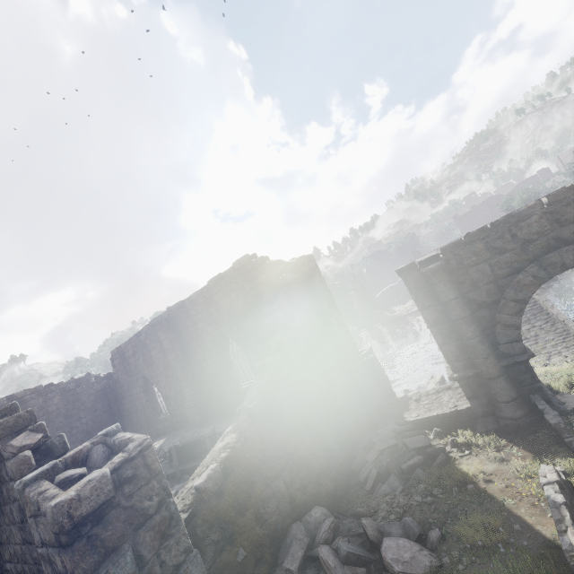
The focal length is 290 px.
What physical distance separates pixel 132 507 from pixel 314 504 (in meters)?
4.83

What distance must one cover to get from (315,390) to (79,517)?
23.0 ft

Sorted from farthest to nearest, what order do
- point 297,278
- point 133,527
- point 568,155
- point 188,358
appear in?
point 568,155
point 188,358
point 297,278
point 133,527

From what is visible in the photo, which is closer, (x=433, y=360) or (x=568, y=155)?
(x=433, y=360)

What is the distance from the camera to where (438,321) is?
29.8ft

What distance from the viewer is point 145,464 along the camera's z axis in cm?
455

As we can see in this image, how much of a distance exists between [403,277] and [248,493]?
7365mm

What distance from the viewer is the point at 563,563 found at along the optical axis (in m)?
4.00

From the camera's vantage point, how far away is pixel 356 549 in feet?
18.1

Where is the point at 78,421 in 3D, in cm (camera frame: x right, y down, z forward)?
(-1470, 952, 2023)

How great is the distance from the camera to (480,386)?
881 centimetres

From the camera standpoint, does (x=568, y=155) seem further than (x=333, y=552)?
Yes

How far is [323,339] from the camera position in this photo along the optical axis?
11484 mm

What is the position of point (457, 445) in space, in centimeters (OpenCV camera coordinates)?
(510, 472, 856)

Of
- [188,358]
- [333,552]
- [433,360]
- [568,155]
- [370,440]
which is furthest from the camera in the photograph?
[568,155]

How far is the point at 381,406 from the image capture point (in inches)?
479

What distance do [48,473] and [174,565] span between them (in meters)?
2.38

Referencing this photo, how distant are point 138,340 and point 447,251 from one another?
18861mm

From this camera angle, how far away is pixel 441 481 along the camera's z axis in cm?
697

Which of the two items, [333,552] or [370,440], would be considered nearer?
[333,552]

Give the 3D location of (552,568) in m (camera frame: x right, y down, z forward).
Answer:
(3.84, 4.06, 4.14)

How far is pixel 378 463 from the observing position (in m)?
8.62

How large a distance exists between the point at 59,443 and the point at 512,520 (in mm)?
8596
